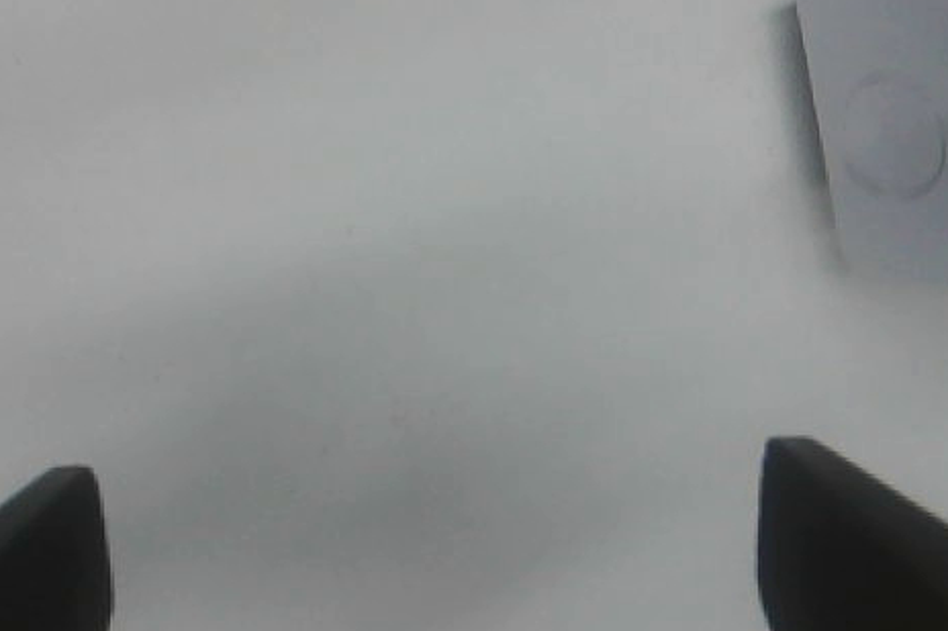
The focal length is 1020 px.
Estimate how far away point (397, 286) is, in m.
0.289
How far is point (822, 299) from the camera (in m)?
0.342
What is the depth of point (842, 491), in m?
0.104
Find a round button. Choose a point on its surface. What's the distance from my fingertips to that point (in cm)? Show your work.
Where the fingertips would meet: at (424, 522), depth ≈ 12.0 cm
Round button: at (895, 150), depth ≈ 28.3 cm
Ahead = object depth - fingertip depth = 28.3 - 12.0 = 16.3 cm
Right of the fingertips ≈ 13.0 cm
Down from the fingertips ≈ -6.1 cm
Total distance = sqrt(ahead^2 + right^2 + down^2) = sqrt(16.3^2 + 13.0^2 + (-6.1)^2) = 21.7 cm
